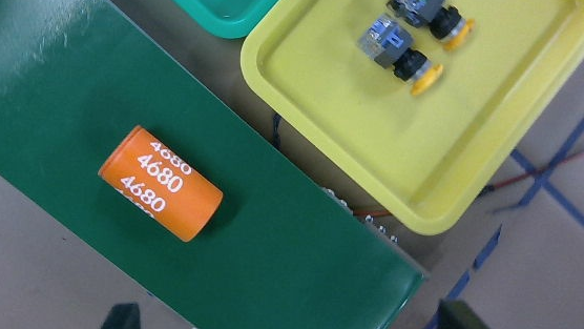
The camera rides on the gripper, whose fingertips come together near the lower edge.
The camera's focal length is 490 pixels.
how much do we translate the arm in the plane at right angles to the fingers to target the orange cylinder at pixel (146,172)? left by 8.6 centimetres, up by 1.6 centimetres
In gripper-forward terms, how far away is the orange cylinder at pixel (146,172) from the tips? about 18.7 centimetres
